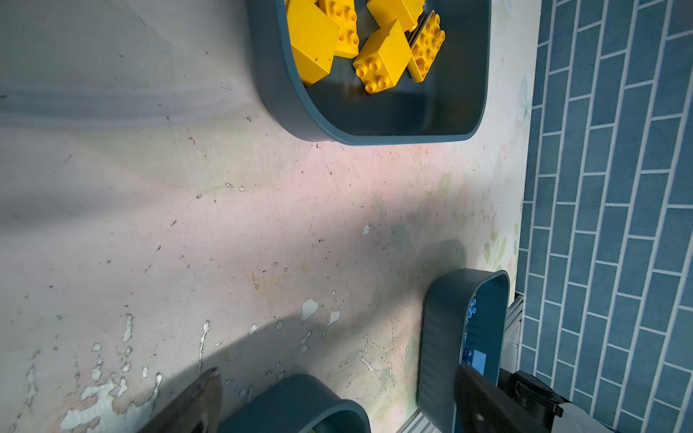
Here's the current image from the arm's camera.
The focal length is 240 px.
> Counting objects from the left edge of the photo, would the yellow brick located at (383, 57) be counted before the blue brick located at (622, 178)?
yes
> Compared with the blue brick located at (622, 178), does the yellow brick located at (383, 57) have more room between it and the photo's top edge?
no
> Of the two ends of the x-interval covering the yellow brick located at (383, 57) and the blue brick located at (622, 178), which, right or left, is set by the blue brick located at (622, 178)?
right
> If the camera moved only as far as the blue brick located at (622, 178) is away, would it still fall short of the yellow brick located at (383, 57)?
no
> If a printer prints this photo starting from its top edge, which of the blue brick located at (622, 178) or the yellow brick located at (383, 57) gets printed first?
the yellow brick
